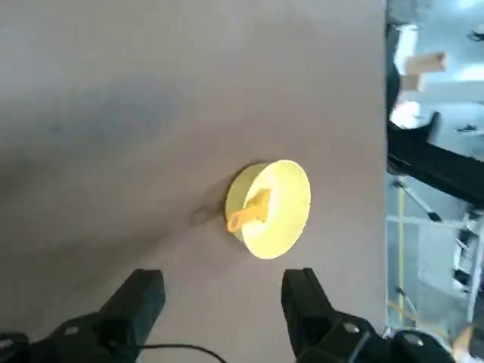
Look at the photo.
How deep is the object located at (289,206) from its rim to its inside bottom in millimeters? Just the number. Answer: 42
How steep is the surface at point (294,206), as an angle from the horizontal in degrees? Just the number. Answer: 67
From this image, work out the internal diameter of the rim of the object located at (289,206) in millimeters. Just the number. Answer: 111
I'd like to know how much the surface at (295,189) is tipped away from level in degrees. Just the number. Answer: 68
